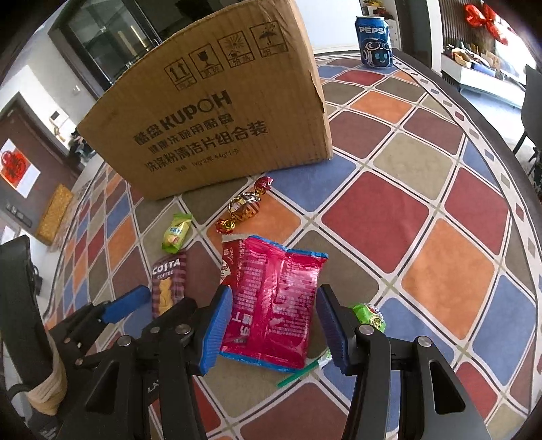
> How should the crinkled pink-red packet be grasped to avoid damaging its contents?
Gently, with light pressure.
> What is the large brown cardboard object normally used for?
Packing and transporting goods.
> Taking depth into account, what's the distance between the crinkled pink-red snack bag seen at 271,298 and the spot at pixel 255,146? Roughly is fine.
I get 12 cm.
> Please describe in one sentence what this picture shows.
A black and blue robotic gripper is positioned over a multicoloured tiled tabletop holding several wrapped snacks, a cardboard box and a can.
